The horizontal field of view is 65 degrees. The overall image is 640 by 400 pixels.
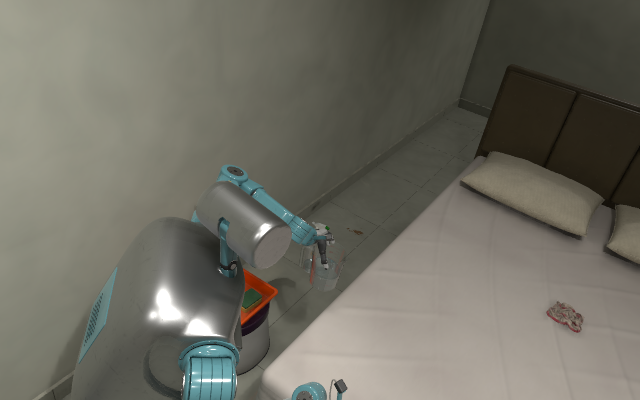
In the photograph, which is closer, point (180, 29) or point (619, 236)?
point (180, 29)

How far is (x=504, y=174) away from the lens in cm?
247.8

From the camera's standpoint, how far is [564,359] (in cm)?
173.1

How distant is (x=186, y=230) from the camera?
116.1 centimetres

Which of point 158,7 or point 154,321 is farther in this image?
point 158,7

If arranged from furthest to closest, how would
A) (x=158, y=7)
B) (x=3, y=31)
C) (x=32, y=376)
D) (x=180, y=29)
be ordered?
(x=32, y=376) > (x=180, y=29) > (x=158, y=7) > (x=3, y=31)

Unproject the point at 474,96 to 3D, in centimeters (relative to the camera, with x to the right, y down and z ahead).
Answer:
(139.8, -93.7, 453.1)

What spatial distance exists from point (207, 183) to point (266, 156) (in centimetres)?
37.5

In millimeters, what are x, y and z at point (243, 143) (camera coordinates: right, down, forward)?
(-324, -239, 2122)

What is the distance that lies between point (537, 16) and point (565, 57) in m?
0.394

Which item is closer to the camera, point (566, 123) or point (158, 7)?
point (158, 7)

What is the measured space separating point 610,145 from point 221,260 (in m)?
2.211

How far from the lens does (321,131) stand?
2.659 metres

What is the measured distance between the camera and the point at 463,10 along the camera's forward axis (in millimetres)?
3693

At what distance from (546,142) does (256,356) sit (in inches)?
72.95

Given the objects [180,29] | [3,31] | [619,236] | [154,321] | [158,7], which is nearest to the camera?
[154,321]

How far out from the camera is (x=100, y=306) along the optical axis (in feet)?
3.763

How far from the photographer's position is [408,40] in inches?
121.83

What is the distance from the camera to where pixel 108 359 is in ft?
3.269

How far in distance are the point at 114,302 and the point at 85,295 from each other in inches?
30.86

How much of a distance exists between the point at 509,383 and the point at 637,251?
39.83 inches

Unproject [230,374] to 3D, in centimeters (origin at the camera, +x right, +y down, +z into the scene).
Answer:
(-17.0, 33.2, 95.2)

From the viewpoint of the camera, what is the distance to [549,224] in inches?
93.41
